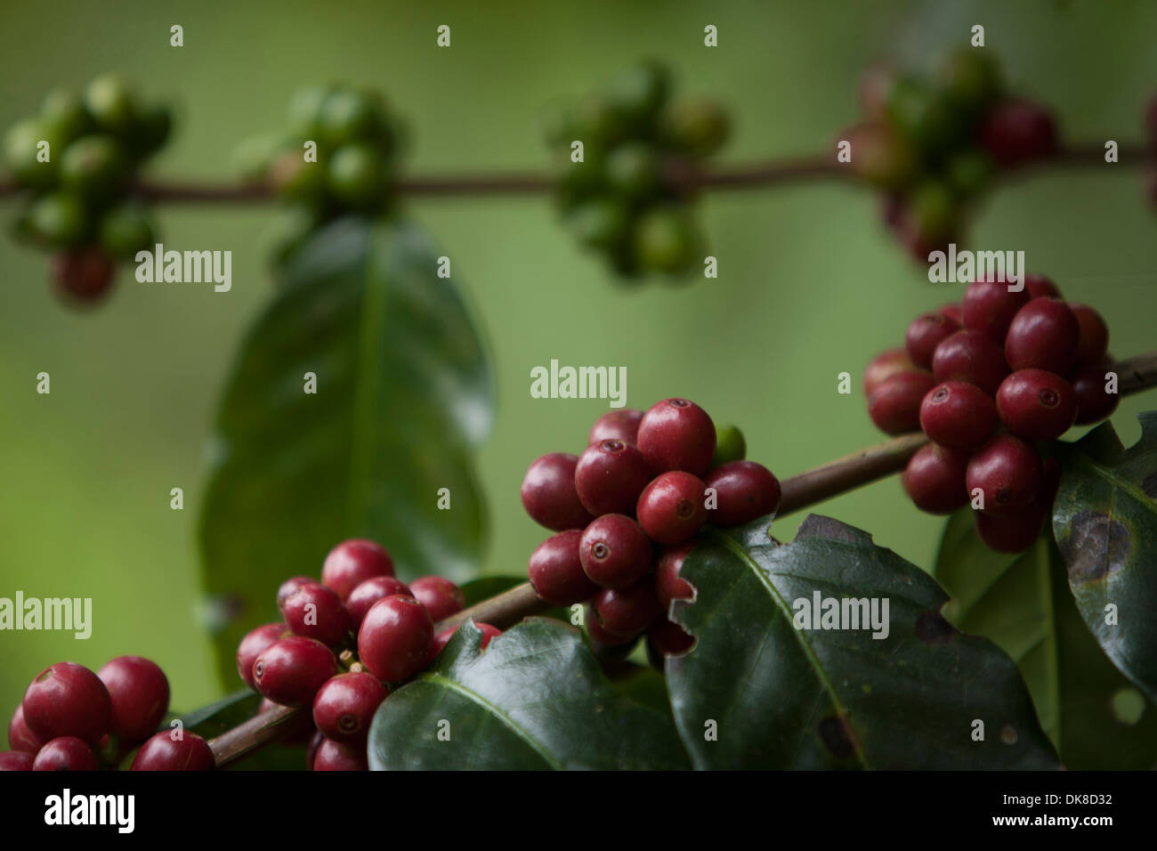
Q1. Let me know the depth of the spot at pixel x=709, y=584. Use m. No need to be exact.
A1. Approx. 0.24 m.

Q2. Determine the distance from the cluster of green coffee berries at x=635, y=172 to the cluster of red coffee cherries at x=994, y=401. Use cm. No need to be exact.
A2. Approx. 17 cm.

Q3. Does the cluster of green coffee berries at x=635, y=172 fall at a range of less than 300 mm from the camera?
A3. No.

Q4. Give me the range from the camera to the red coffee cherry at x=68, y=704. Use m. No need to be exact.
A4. Approx. 0.25 m.

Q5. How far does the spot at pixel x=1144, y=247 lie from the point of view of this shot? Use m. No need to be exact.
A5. Approx. 0.46 m.

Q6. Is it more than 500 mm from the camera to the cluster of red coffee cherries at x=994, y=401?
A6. No.

